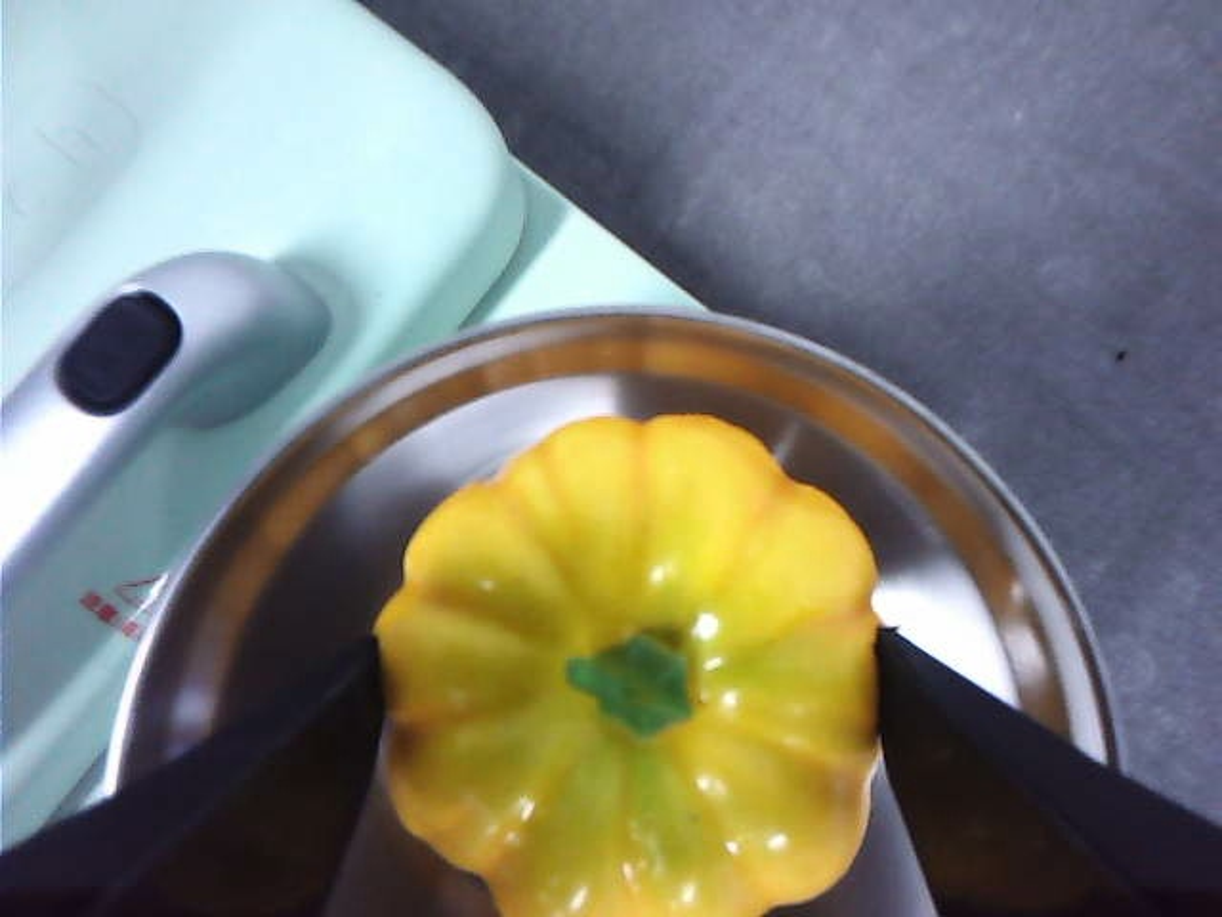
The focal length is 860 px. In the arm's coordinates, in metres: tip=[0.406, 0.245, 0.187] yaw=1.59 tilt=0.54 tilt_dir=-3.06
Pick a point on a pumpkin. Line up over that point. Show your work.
Pumpkin: at (640, 660)
Going straight down, the gripper lands at: (633, 662)
Gap right in the picture ≈ 0.001 m
Gap up in the picture ≈ 0.001 m
Picture right, in the arm's axes = (cos(yaw), sin(yaw)) = (cos(1.59), sin(1.59)) = (-0.019, 1.000)
Picture up, in the arm's axes = (-sin(yaw), cos(yaw)) = (-1.000, -0.019)
Move = gap right × picture right + gap up × picture up = 0.001 × (-0.019, 1.000) + 0.001 × (-1.000, -0.019) = (-0.001, 0.001) m
Goal = tip + move = (0.406, 0.245) + (-0.001, 0.001) = (0.405, 0.246) m
Length of the move = √((-0.001)² + 0.001²) = 0.001 m
Lined up before moving (within 0.02 m)? 0.001 < 0.02, so yes
